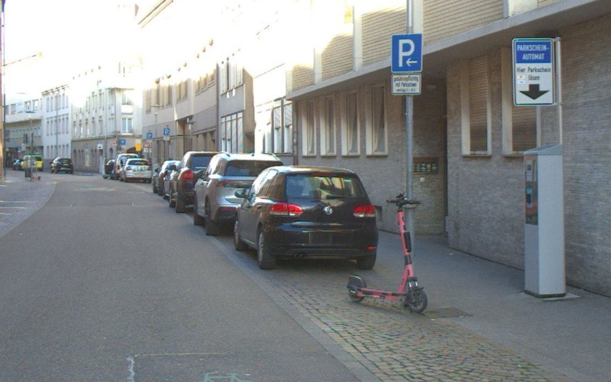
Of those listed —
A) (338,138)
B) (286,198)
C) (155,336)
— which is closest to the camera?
(155,336)

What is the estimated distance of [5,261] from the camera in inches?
551

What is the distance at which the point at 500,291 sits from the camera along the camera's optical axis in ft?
34.7

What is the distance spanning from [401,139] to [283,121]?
10.3 m

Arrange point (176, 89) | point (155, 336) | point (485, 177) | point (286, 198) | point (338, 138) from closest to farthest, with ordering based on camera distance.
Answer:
1. point (155, 336)
2. point (286, 198)
3. point (485, 177)
4. point (338, 138)
5. point (176, 89)

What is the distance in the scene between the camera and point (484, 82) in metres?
13.9

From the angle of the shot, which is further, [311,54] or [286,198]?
[311,54]

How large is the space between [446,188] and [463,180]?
3.10 meters

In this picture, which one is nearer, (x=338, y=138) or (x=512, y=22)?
(x=512, y=22)

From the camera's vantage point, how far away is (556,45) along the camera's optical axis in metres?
10.1

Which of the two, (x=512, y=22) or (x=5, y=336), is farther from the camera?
(x=512, y=22)

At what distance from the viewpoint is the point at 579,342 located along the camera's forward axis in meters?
7.89

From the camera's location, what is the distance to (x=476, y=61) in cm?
1429

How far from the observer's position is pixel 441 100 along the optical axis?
58.2 feet

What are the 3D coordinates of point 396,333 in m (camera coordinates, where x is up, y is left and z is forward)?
(-1.26, -0.84, 8.24)

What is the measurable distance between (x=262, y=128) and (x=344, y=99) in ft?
34.2

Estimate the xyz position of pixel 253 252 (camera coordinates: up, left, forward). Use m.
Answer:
(-1.00, 0.88, 15.25)

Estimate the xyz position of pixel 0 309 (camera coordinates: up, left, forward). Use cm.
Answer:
(-118, 320, 952)

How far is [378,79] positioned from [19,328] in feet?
36.6

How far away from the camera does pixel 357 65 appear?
1799cm

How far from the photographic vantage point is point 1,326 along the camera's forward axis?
8544 millimetres

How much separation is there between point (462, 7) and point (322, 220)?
3.85 m

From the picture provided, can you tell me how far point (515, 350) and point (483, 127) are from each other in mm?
6806
